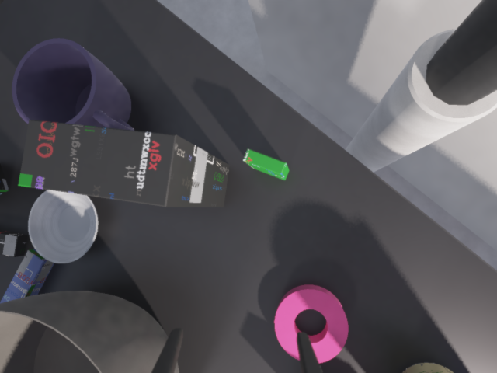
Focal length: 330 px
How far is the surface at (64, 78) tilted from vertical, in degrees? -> 7°
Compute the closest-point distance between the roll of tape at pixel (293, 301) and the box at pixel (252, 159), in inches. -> 4.3 inches
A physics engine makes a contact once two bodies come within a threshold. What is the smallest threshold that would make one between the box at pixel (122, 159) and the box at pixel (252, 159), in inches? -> 1.0 inches
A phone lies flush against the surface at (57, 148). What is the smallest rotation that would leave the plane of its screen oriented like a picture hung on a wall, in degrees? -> 90°
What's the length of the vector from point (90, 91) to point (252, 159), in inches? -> 9.1 inches
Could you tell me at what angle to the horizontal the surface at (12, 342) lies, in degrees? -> 72°
